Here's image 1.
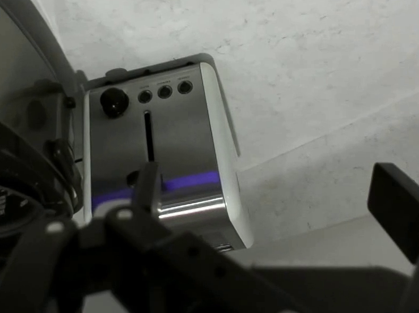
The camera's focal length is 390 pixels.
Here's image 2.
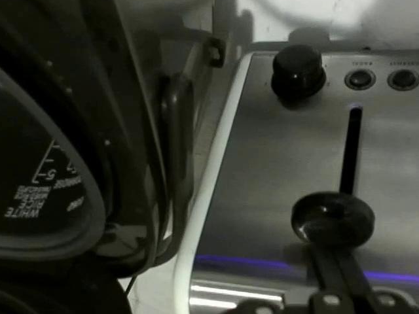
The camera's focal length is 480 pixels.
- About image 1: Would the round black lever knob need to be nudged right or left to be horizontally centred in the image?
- right
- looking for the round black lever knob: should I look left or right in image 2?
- right
